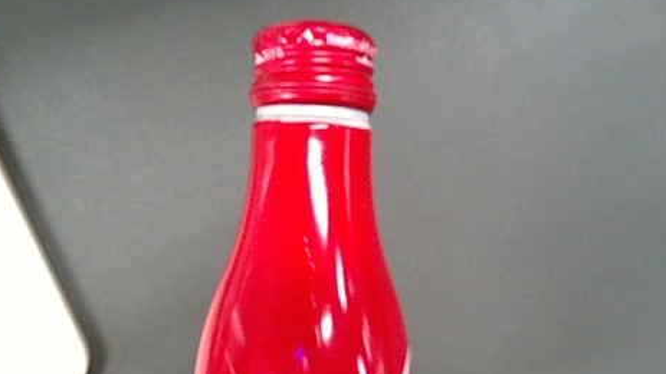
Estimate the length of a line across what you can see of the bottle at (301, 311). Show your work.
Physical size ≈ 4.2 cm
Edge pixels: (210, 311), (400, 311)
Size in the image = 400 - 210 = 190 px
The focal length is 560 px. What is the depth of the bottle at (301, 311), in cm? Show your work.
Distance from the camera = focal length * physical size / size in the image = 560 * 4.2 / 190 = 12.4 cm
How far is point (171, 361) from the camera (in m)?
0.41
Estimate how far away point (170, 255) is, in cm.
39.4
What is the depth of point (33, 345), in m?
0.41
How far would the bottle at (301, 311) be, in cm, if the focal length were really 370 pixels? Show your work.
Distance from the camera = focal length * physical size / size in the image = 370 * 4.2 / 190 = 8.2 cm
